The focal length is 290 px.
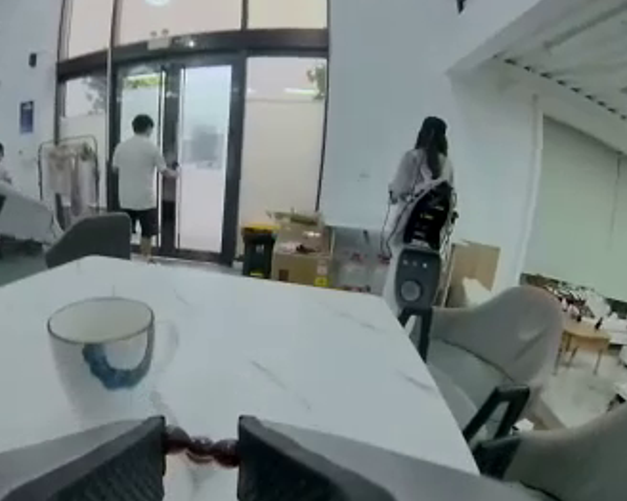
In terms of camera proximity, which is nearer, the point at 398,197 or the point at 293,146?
the point at 398,197

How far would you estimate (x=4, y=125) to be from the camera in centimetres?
221.4

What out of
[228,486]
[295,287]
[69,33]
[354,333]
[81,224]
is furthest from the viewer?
[69,33]

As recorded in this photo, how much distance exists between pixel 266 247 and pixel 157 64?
2.40 m

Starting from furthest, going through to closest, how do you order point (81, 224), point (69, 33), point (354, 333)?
point (69, 33) > point (81, 224) > point (354, 333)

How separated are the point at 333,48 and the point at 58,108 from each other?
10.830 ft

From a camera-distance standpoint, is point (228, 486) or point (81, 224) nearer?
point (228, 486)

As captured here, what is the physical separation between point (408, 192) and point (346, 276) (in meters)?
0.86

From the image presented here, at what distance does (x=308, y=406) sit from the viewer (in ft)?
0.83

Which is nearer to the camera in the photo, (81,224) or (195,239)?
(81,224)

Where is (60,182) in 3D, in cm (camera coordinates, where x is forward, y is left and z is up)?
(247.3, 283.8, 89.8)

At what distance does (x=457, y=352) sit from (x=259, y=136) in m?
2.69

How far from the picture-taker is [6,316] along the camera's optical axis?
24.1cm

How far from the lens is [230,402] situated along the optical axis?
0.759 feet

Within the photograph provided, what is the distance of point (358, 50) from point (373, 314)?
2985 millimetres

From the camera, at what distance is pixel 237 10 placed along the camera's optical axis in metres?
2.63

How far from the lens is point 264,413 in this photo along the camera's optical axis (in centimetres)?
23.0

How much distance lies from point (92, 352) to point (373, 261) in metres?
2.45

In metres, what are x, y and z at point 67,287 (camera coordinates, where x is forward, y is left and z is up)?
(0.372, 0.413, -0.059)

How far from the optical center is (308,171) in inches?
120.22

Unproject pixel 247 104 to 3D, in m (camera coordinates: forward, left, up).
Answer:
(2.876, 0.606, 1.552)

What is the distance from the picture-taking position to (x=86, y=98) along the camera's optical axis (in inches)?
101.38

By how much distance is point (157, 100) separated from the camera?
2725 mm
